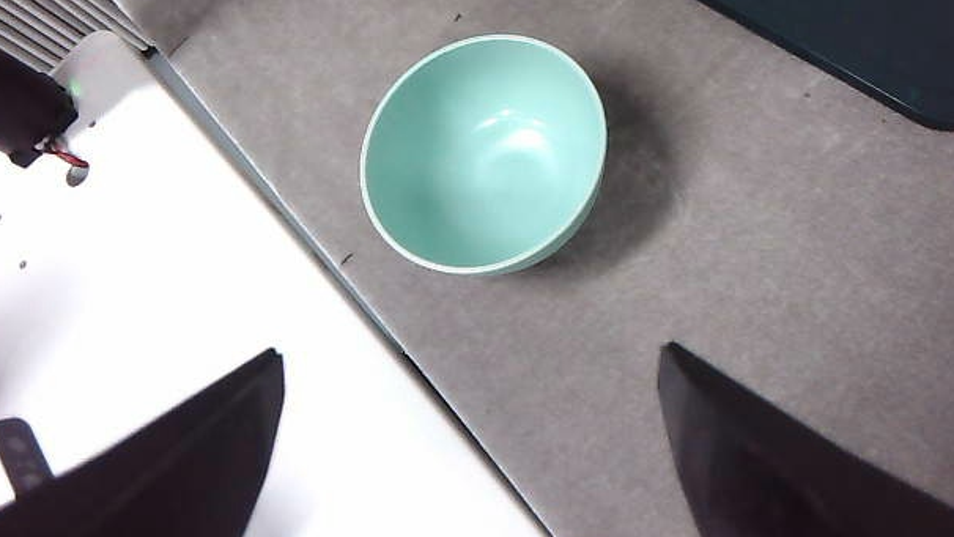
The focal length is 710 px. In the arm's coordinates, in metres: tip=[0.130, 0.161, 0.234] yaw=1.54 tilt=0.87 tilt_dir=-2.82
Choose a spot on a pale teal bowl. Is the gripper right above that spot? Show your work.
Pale teal bowl: pixel (484, 144)
Spot straight below the gripper: (655, 464)
Error right in the picture ~ -0.072 m
Error up in the picture ~ 0.160 m
Picture right, in the arm's axes = (cos(yaw), sin(yaw)) = (cos(1.54), sin(1.54)) = (0.031, 1.000)
Picture up, in the arm's axes = (-sin(yaw), cos(yaw)) = (-1.000, 0.031)
Move = error right * picture right + error up * picture up = -0.072 * (0.031, 1.000) + 0.160 * (-1.000, 0.031) = (-0.162, -0.067) m
Target = tip + move = (0.130, 0.161) + (-0.162, -0.067) = (-0.032, 0.094) m
Length of the move = sqrt((-0.162)**2 + (-0.067)**2) = 0.175 m
Lined up (within 0.02 m)? 0.175 >= 0.02, so no
